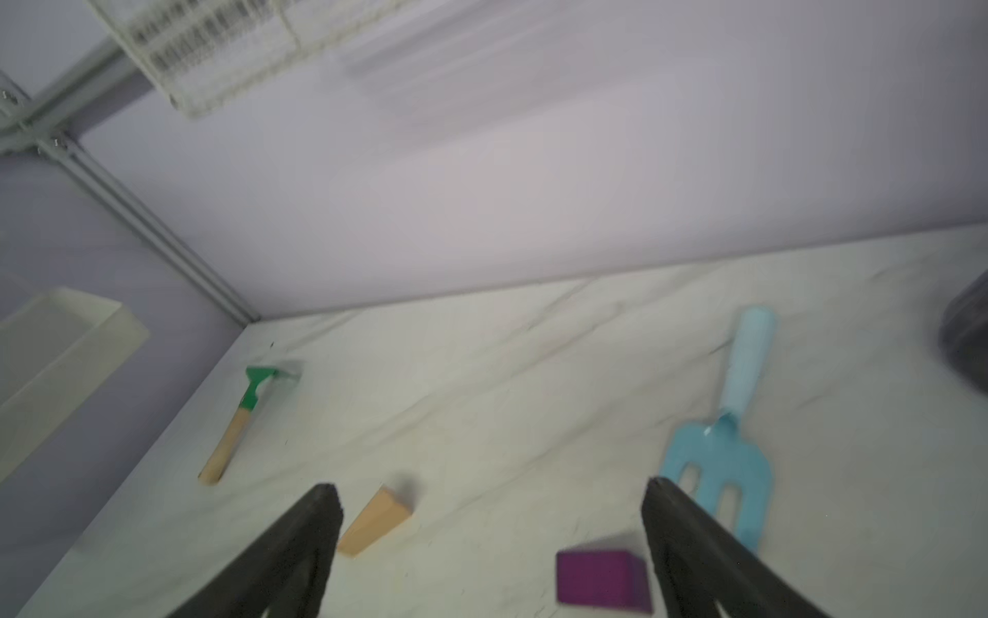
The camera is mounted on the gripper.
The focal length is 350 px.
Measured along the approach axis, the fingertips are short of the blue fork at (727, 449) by 12.8 cm.
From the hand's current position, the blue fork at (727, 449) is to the right.
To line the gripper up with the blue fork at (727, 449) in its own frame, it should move 18.0 cm right and 12.2 cm down.
